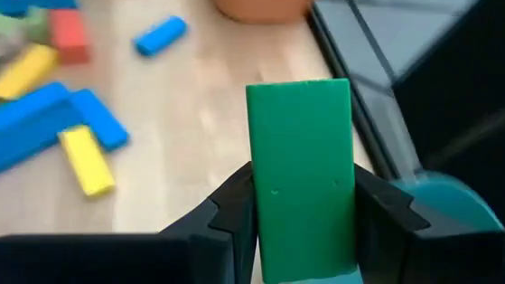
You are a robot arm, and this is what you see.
Q1. To push the red block at column 67, row 26 toward the green block at column 300, row 111, should I put my hand on the right or left side of the red block at column 67, row 26, as seen from the camera?
a. left
b. right
A1. a.

Q2. Suppose the red block at column 67, row 26 gets carried past the green block at column 300, row 111 to its far side. Would it go right or left across the image?
a. right
b. left
A2. a.

Q3. If the arm drove the camera straight at either of the green block at column 300, row 111 or the yellow block at column 85, row 156 at the same speed, which would leave more time to stop before impact?
a. the green block
b. the yellow block
A3. b.

Q4. If paint floods the photo upward from the bottom, does the yellow block at column 85, row 156 stay clear of it longer than the red block at column 67, row 26?
a. no
b. yes
A4. a.

Q5. Would you need to subtract from the yellow block at column 85, row 156's x-coordinate to reach the centre's x?
a. no
b. yes
A5. a.

